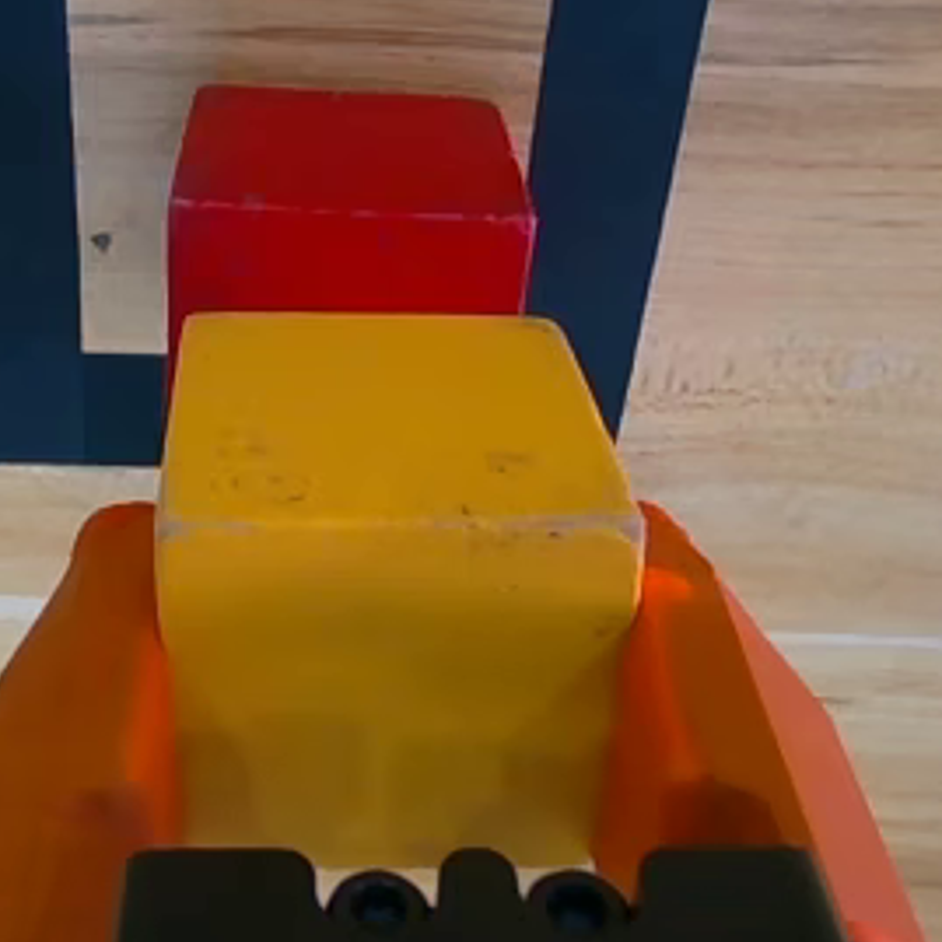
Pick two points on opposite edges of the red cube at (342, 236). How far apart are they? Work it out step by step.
True span ~ 3.9 cm
Edge pixels: (169, 236), (534, 236)
Span in pixels = 534 - 169 = 365 px
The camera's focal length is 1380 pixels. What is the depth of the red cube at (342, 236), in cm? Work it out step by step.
Depth = focal length * true span / span in pixels = 1380 * 3.9 / 365 = 14.7 cm
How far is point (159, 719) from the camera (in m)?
0.116
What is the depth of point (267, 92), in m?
0.180
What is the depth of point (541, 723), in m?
0.124
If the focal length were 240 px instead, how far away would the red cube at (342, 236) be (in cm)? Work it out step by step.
Depth = focal length * true span / span in pixels = 240 * 3.9 / 365 = 2.6 cm
